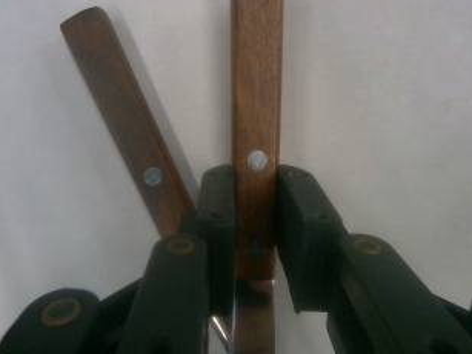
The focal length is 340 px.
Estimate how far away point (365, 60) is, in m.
0.122
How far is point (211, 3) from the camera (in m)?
0.123
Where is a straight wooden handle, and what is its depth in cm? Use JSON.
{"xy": [255, 123], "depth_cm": 8.7}
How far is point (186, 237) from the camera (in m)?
0.071
